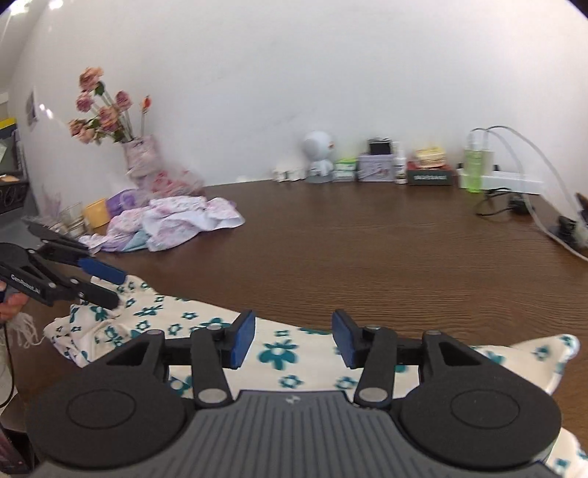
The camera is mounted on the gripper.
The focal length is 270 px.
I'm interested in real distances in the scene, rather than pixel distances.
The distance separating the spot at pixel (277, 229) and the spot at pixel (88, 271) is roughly 29.6 cm.
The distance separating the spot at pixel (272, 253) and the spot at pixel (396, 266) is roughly 16.7 cm.
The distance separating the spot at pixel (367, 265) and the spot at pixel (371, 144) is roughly 39.4 cm.
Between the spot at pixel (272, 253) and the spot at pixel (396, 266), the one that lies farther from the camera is the spot at pixel (272, 253).
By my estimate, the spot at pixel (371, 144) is 59.2 cm from the camera.
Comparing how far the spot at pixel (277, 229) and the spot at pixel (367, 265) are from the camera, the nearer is the spot at pixel (367, 265).
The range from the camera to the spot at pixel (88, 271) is 23.6 cm.
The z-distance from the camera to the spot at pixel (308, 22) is 53.2 cm.
